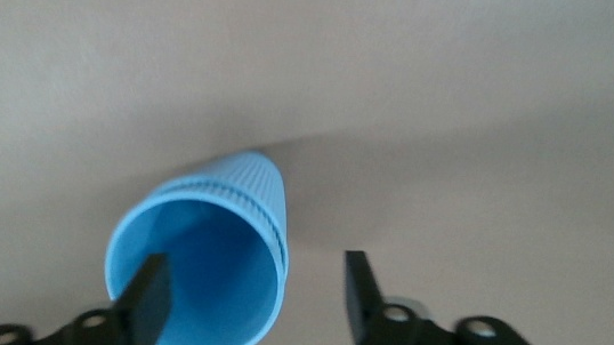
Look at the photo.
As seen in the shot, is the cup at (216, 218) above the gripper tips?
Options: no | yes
yes

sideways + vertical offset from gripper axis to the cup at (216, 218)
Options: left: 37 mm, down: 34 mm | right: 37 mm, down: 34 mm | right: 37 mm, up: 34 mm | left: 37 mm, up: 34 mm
left: 37 mm, down: 34 mm

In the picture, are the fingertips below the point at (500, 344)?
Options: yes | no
no

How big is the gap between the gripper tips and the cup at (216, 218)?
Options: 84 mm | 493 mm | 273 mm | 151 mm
151 mm

